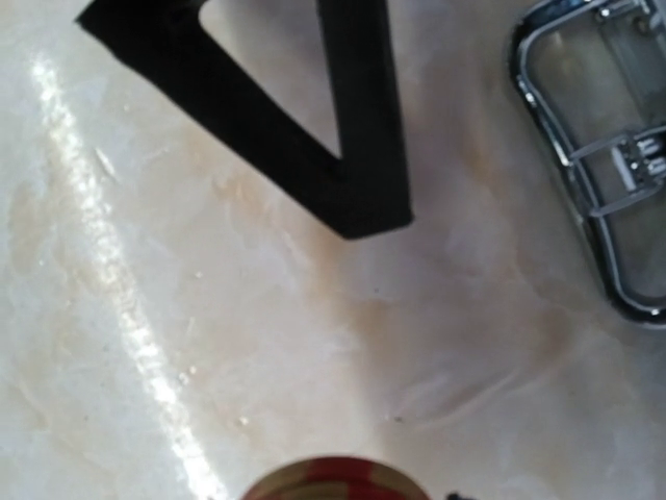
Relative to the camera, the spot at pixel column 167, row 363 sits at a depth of 16.1 centimeters.
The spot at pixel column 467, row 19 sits 15.3 centimeters from the camera.
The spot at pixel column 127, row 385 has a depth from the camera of 16.1 centimeters.
